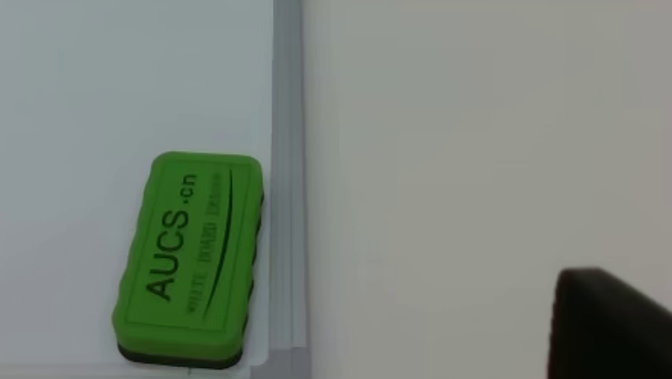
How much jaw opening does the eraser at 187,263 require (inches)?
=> 2.3 in
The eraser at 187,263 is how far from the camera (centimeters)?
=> I'd say 42.2 cm.
